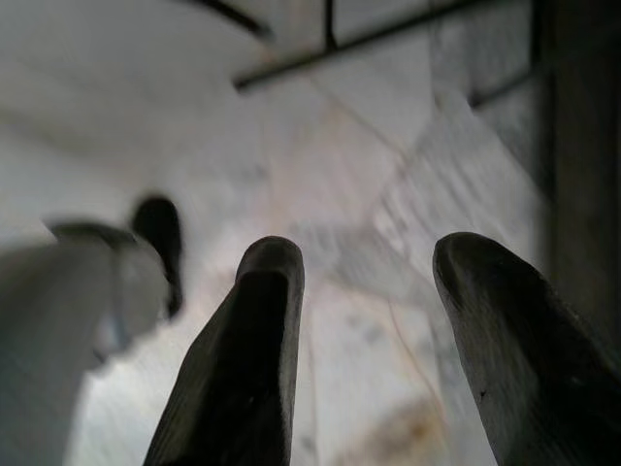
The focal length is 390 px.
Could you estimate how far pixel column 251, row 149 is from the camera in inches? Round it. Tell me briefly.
Pixel column 251, row 149 lies at roughly 24 inches from the camera.
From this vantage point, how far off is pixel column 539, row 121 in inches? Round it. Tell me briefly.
In this image, the depth of pixel column 539, row 121 is roughly 29 inches.
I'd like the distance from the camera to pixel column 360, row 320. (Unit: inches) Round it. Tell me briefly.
Measured from the camera, pixel column 360, row 320 is 26 inches away.
